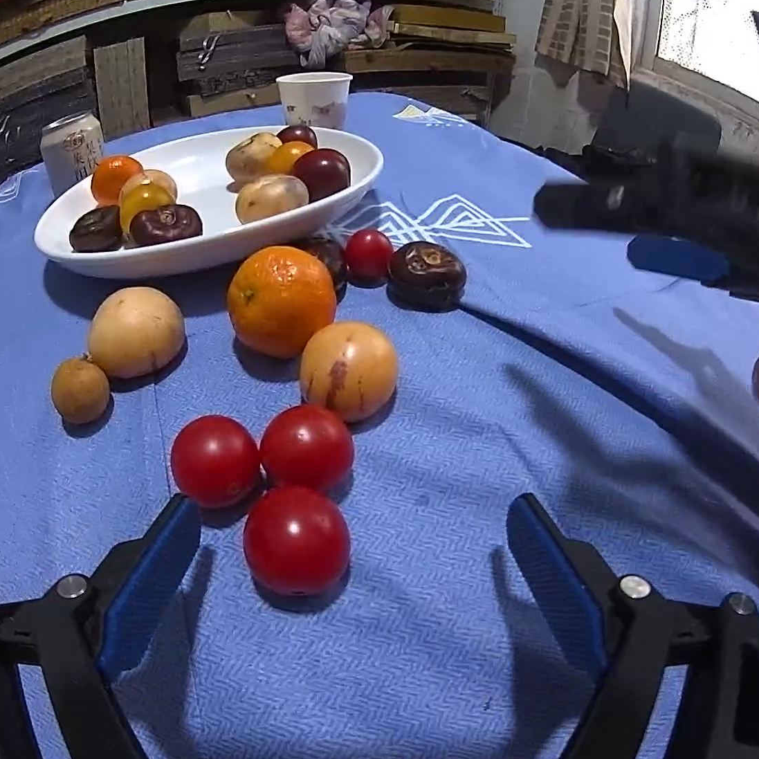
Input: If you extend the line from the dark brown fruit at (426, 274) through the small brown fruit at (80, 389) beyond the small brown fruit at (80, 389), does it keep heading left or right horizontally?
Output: left
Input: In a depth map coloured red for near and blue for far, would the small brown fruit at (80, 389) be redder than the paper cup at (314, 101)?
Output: yes
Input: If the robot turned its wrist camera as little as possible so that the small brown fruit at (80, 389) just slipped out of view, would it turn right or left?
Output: right
